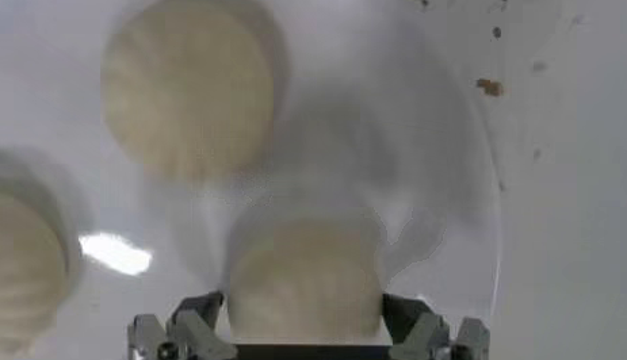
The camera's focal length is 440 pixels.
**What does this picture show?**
A gripper is reaching around a pale, round, bun-like item on a shiny white surface, with two similar items nearby.

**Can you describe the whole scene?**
Seen from above, three pale, rounded items that look like buns sit on a glossy white surface, one of them between the dark jaws of a gripper at the bottom edge. The curved rim of what looks like a plate runs down the right side, with a bright reflection on the left. A small brown bit and some dark specks lie at the upper right.

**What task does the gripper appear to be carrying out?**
Picking up or placing a bun

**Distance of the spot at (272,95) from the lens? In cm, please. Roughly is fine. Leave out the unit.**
22

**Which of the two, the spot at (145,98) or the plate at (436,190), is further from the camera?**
plate at (436,190)

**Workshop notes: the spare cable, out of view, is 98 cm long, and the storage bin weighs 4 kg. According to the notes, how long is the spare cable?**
The spare cable is 98 cm long.

